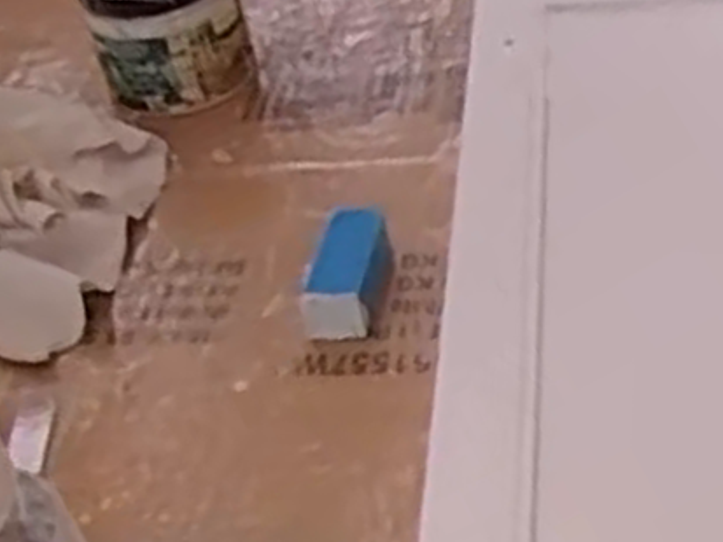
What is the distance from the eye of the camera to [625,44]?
708mm

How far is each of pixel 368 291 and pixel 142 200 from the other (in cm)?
15.2

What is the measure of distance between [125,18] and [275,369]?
22.2cm

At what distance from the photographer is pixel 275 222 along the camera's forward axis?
0.661 m

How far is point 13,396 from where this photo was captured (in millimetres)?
592

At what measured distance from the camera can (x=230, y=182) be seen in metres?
0.689

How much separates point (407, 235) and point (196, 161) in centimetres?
13.4

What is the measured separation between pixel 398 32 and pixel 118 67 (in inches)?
6.05

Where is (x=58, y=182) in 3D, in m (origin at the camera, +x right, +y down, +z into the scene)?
(-0.140, -0.041, 0.653)

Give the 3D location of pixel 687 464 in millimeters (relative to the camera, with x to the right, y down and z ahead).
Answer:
(146, 86, 612)

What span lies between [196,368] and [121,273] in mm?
81

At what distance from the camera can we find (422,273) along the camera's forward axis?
0.609 meters

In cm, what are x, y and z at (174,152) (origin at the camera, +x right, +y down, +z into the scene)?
(-9.4, -6.0, 71.2)

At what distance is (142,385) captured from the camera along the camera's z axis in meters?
0.586

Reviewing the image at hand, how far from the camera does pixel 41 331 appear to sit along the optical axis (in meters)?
0.617

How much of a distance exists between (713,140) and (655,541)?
0.194 m

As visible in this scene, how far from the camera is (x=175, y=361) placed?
0.594m

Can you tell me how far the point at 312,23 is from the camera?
79.7 cm
